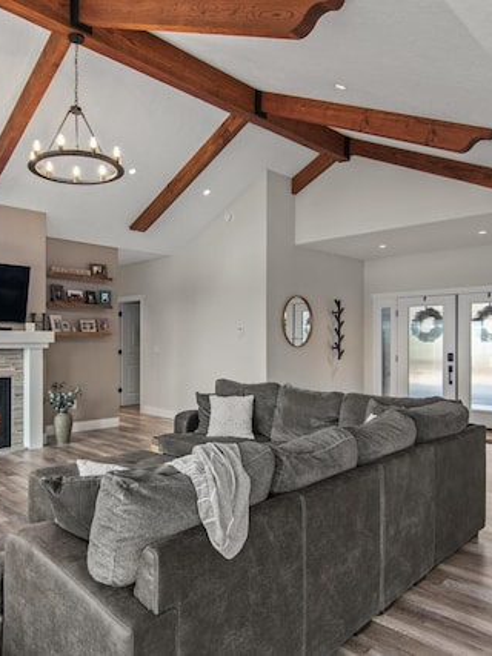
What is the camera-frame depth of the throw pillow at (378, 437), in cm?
276.0
